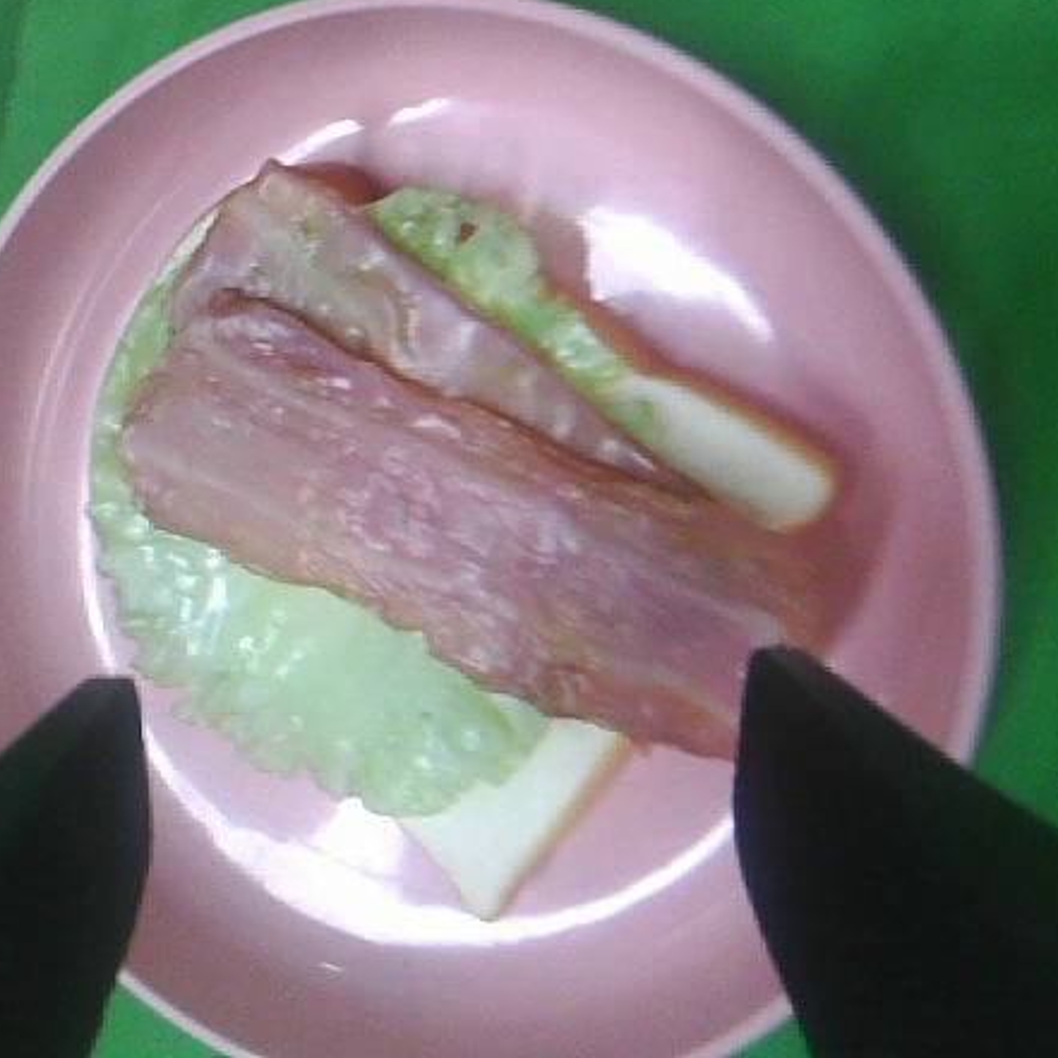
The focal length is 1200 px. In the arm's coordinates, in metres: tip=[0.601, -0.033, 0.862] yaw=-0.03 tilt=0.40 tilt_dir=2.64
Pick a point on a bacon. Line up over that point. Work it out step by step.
Bacon: pixel (600, 596)
Where the gripper would land: (599, 534)
Error right in the picture: about 0.000 m
Error up in the picture: about -0.010 m
Picture right, in the arm's axes = (cos(yaw), sin(yaw)) = (cos(-0.03), sin(-0.03)) = (1.000, -0.030)
Picture up, in the arm's axes = (-sin(yaw), cos(yaw)) = (0.030, 1.000)
Move = error right * picture right + error up * picture up = 0.000 * (1.000, -0.030) + (-0.010) * (0.030, 1.000) = (0.000, -0.010) m
Target = tip + move = (0.601, -0.033) + (0.000, -0.010) = (0.601, -0.043) m
Distance to move = sqrt(0.000^2 + (-0.010)^2) = 0.010 m
Lined up to begin with (within 0.02 m)? 0.010 < 0.02, so yes
